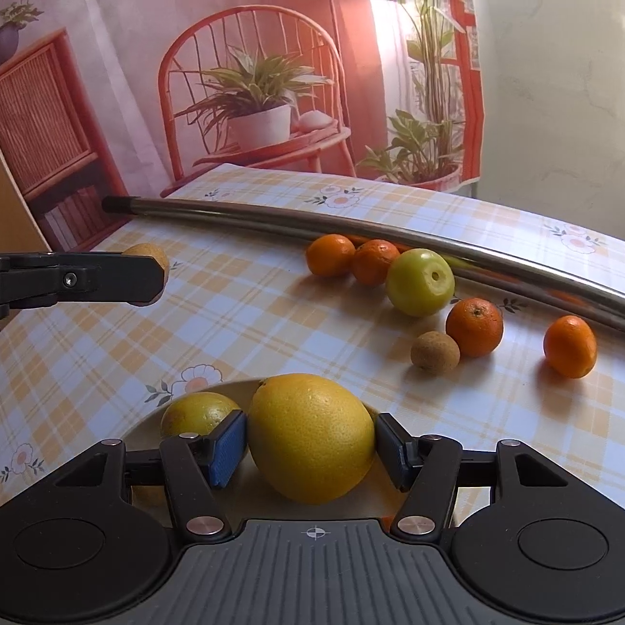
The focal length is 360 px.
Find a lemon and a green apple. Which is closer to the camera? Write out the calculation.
Lemon: pixel (310, 432), depth ≈ 11.9 cm
Green apple: pixel (419, 279), depth ≈ 22.1 cm
Depths: 11.9 < 22.1
Closer: lemon
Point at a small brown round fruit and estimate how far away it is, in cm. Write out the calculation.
Position in the image: (433, 352)
Opposite edges: (428, 371), (444, 333)
Size in the image = sqrt((444 - 428)^2 + (371 - 333)^2) = 41 px
Real size ≈ 2.4 cm
Depth = focal length * real size / size in the image = 360 * 2.4 / 41 = 21.1 cm
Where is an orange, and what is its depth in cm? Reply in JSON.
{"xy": [473, 324], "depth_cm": 20.0}
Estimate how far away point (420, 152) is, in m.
0.875
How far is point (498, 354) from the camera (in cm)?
21.3
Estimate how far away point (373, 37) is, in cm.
61.5
